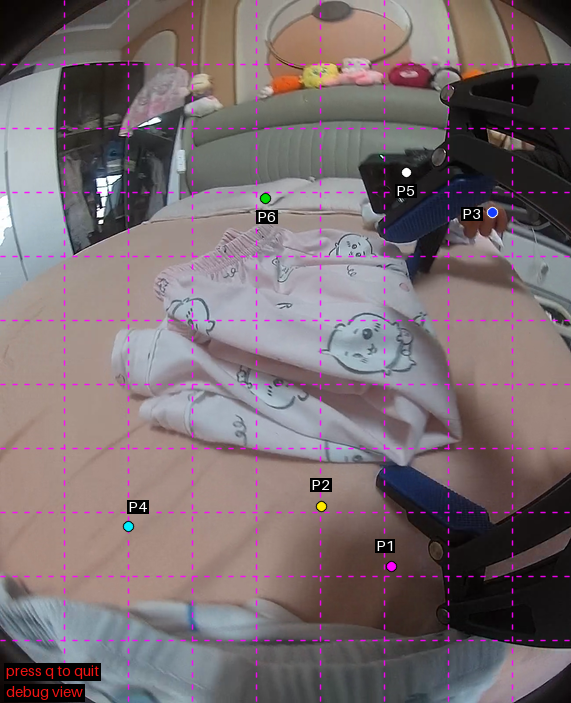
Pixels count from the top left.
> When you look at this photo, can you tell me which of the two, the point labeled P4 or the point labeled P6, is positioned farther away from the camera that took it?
point labeled P6
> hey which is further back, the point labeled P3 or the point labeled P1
point labeled P3
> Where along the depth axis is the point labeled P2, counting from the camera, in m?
0.112
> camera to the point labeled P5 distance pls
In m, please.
0.202
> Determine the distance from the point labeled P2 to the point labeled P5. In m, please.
0.277
